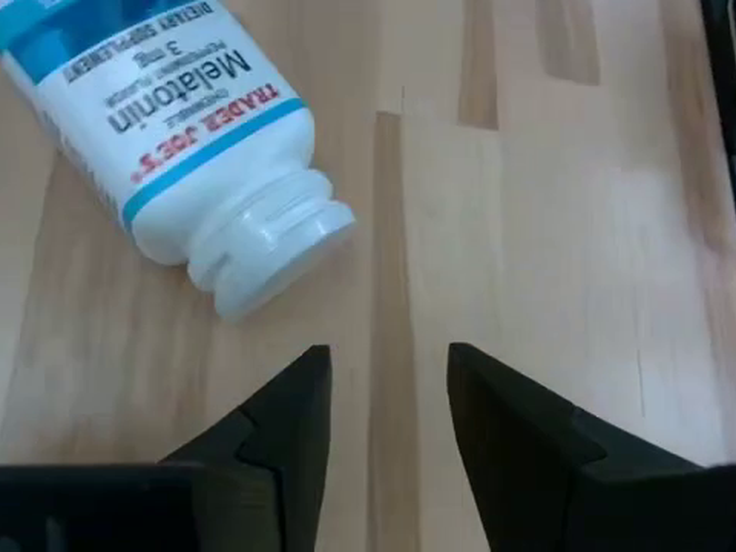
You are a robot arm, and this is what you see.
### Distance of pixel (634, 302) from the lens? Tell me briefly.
Roughly 17 cm from the viewpoint.

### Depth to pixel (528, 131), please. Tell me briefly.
Pixel (528, 131) sits about 18 cm away.

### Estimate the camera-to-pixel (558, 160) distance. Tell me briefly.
I'd say 18 cm.

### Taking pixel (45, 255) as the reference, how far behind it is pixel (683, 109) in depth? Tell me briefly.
Close to 7 cm.

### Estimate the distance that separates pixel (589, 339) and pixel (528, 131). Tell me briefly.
Estimated: 7 cm.

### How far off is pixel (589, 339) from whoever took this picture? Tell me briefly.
16 cm, roughly.

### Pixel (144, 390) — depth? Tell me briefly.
I'd say 12 cm.

